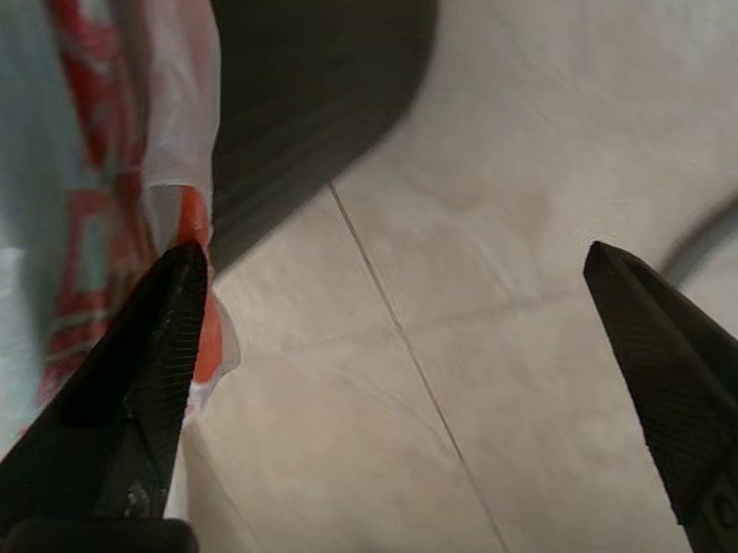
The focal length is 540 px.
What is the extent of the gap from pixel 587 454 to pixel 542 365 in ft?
0.281

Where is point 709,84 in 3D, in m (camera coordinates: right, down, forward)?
(0.171, -0.097, 0.273)

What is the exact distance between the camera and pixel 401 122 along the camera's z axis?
0.339m

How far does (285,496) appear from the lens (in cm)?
57.5

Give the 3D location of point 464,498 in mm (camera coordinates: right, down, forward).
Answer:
(84, 198, 479)

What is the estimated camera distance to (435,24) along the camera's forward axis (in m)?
0.306

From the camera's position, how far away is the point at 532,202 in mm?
333

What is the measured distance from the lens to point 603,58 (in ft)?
0.932

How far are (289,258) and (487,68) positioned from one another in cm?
20.3

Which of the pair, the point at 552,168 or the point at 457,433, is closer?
the point at 552,168

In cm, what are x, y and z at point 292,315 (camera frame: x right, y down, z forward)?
(-6.5, 3.3, 44.9)

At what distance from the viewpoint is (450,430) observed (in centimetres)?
44.6

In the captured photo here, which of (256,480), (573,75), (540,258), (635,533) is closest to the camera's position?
(573,75)

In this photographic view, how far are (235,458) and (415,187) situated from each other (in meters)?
0.378

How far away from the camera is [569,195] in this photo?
0.324m

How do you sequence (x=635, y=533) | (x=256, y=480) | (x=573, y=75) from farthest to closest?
(x=256, y=480)
(x=635, y=533)
(x=573, y=75)

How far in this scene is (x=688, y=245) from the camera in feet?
1.013

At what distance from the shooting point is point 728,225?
29.5 centimetres

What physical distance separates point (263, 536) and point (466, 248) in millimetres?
464

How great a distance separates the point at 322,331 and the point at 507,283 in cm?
15.9

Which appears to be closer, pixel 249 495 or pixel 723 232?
pixel 723 232

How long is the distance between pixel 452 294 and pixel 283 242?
13.6cm

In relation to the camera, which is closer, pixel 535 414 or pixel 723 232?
pixel 723 232
